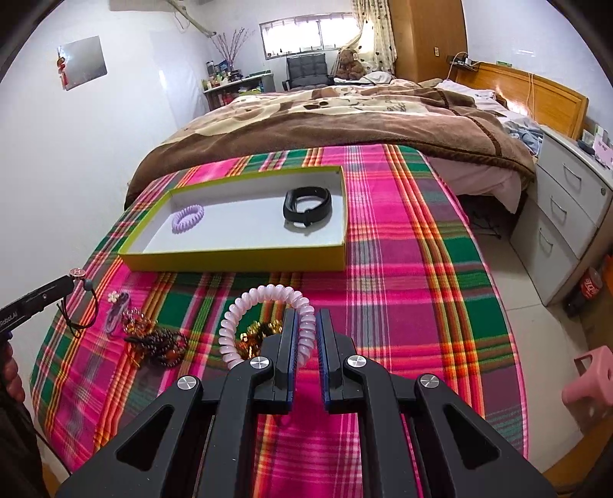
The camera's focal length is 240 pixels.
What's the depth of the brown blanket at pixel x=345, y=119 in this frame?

About 762mm.

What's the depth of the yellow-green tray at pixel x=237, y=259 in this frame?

About 210mm.

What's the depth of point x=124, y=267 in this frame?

About 267mm.

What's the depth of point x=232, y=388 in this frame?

About 62mm.

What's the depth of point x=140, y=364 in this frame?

About 164mm.

